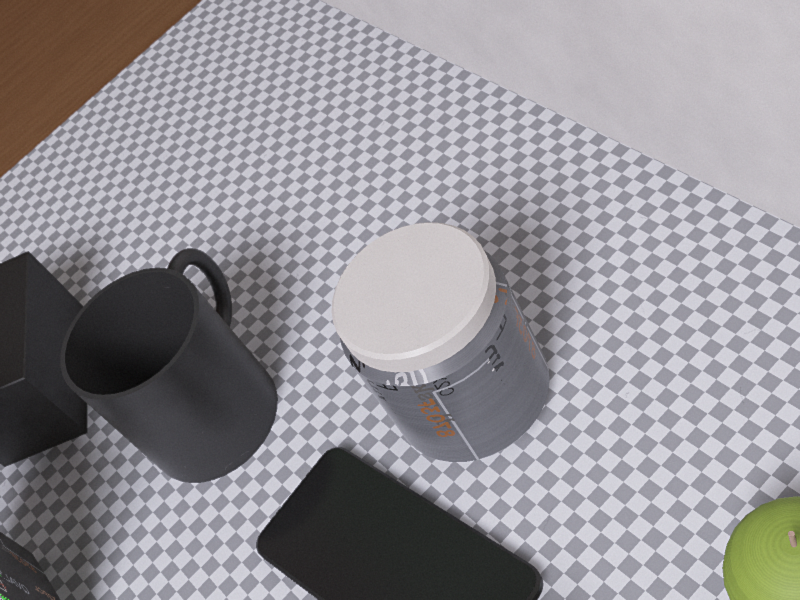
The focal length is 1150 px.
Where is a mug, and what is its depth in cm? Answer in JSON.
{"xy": [193, 392], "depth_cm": 61.5}
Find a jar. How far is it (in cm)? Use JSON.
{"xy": [441, 341], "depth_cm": 53.3}
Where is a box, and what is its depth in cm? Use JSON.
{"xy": [35, 362], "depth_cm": 69.6}
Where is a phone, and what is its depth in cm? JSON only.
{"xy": [384, 542], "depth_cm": 59.2}
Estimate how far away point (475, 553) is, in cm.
57.0
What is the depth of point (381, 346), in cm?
54.3
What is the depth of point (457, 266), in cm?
55.4
